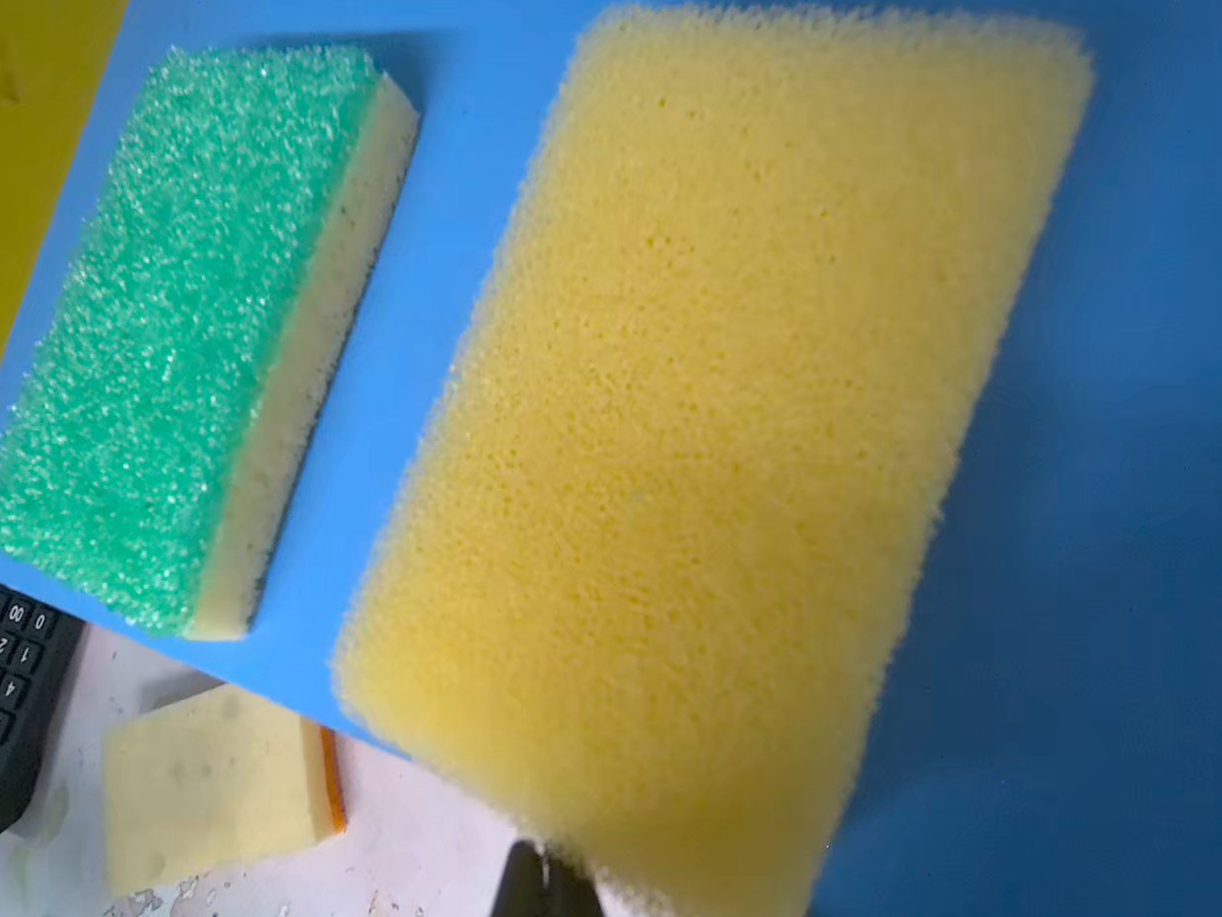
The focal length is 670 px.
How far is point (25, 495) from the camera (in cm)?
14.6
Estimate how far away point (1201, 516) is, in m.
0.086
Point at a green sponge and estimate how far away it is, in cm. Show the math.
Pixel: (189, 334)
Edges: (101, 601), (293, 48)
Apparent size = √((293 - 101)² + (601 - 48)²) = 585 px
True size ≈ 11.6 cm
Depth = focal length · true size / apparent size = 670 · 11.6 / 585 = 13.3 cm
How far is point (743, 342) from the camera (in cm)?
8.8
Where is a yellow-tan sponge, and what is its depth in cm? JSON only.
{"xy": [702, 446], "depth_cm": 8.8}
